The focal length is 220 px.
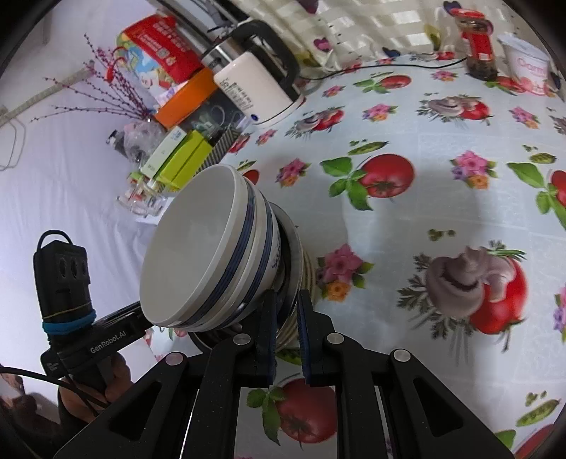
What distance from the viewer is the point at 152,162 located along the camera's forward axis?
0.448m

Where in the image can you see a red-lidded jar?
[477,46]

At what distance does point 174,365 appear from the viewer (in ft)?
0.195

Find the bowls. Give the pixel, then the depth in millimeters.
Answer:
(198, 247), 165 millimeters

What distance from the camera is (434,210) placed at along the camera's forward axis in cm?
16.5

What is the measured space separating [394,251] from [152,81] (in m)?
0.742

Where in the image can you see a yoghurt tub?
(527, 67)

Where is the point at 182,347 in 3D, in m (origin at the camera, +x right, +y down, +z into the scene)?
(-0.155, 0.166, 0.281)

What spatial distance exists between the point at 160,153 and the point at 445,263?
0.583 m

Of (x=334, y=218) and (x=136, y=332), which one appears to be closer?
(x=136, y=332)

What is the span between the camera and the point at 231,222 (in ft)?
0.329

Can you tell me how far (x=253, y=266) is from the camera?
0.355ft

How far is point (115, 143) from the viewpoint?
0.754 meters

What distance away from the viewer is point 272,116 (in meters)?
0.427

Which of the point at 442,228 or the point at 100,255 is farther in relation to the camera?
the point at 100,255

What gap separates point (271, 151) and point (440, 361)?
15.50 inches

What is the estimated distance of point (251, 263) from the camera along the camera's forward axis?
10.7cm

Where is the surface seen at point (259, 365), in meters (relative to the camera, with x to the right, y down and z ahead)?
(-0.008, 0.044, 0.068)

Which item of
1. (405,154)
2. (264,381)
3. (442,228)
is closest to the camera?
(264,381)

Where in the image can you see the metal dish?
[295,254]

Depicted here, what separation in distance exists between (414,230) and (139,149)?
1001 mm

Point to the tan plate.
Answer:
(306, 278)
